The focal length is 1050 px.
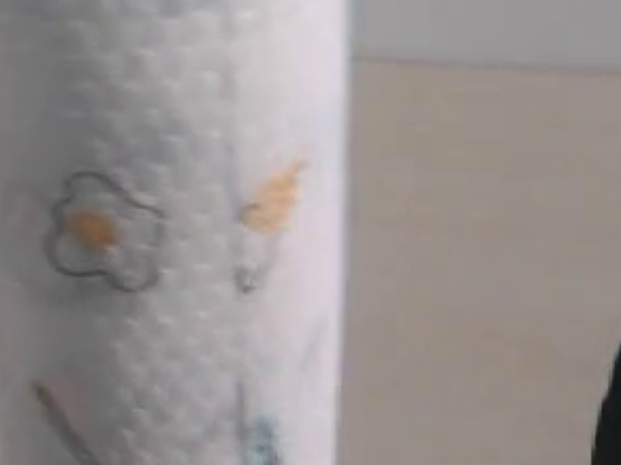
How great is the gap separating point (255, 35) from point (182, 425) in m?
0.08

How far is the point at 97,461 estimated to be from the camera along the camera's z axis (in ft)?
0.71

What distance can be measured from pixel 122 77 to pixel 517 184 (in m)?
0.39

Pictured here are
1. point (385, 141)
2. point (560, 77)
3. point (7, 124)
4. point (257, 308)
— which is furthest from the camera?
point (560, 77)

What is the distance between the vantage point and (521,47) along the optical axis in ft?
2.06

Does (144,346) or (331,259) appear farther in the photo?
(331,259)

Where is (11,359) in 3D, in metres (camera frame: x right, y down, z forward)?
(-0.061, 0.026, 0.215)

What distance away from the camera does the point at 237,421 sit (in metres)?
0.21

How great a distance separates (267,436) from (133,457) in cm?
2.8

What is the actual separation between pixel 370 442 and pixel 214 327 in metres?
0.20

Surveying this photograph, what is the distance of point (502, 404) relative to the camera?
0.41 metres

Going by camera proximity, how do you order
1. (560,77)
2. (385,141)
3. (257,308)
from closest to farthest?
1. (257,308)
2. (385,141)
3. (560,77)

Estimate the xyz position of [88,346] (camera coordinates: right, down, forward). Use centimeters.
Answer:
(-4.2, 2.2, 19.9)

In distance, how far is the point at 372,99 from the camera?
60.0 cm

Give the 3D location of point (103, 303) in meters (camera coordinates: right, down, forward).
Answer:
(-0.038, 0.013, 0.193)

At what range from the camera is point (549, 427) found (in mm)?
401

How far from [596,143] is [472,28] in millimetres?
103

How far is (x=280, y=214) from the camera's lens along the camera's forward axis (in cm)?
19.2

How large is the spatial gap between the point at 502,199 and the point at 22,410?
1.129 ft

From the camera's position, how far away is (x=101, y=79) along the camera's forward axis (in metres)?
0.17

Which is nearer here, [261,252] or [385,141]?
[261,252]

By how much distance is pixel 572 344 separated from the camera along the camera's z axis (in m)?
0.44

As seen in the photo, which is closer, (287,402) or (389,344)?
(287,402)
